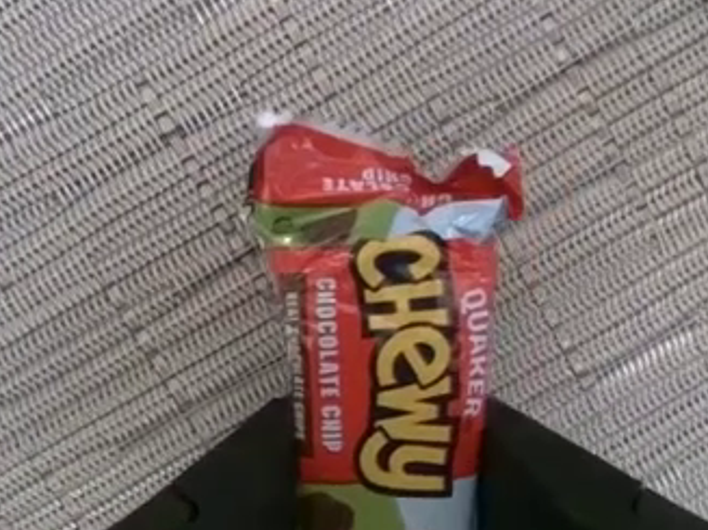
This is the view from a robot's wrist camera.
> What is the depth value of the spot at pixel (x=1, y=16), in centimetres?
10.0cm.
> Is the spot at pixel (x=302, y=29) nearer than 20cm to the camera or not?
Yes.
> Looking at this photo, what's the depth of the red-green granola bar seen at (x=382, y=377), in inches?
3.4in.
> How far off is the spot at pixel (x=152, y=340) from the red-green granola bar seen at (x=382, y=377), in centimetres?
4.1cm.
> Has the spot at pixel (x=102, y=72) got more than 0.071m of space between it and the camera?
Yes.
